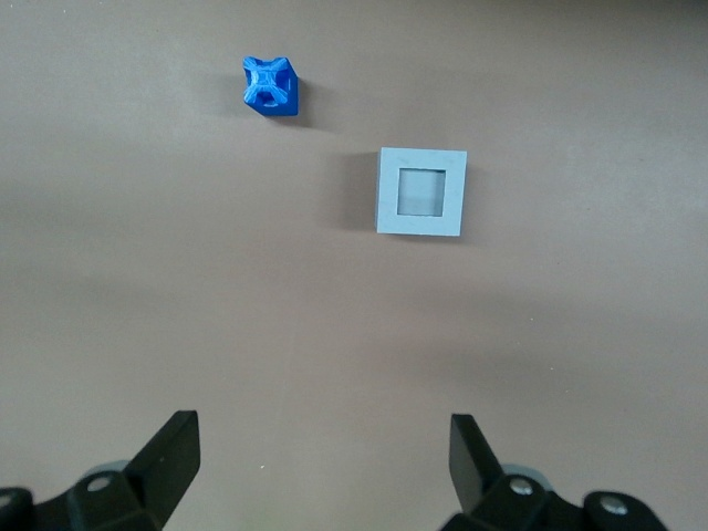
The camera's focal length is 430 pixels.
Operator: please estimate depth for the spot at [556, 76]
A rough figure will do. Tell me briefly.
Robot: The range from the camera to the spot at [556, 76] is 50 centimeters.
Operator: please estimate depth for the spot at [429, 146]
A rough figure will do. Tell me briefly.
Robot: The range from the camera to the spot at [429, 146] is 51 centimeters.
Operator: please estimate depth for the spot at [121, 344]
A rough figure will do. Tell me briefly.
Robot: The range from the camera to the spot at [121, 344] is 56 centimeters.
